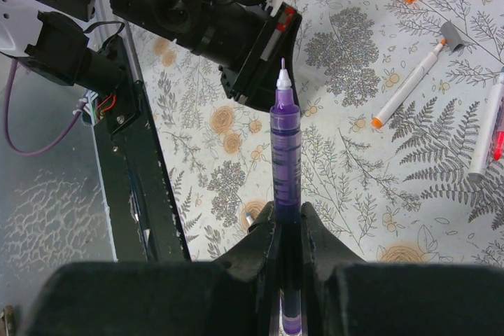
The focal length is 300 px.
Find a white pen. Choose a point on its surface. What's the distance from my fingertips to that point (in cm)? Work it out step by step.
Where the fingertips would meet: pixel (291, 208), depth ≈ 14.9 cm
White pen: pixel (481, 157), depth ≈ 26.7 cm
Forward = object depth - fingertip depth = 26.7 - 14.9 = 11.8 cm
Right of the fingertips ≈ 16.8 cm
Down from the fingertips ≈ -3.1 cm
Total distance = sqrt(forward^2 + right^2 + down^2) = sqrt(11.8^2 + 16.8^2 + (-3.1)^2) = 20.8 cm
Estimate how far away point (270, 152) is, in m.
0.374
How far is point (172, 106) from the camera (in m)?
0.468
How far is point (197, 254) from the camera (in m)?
0.388
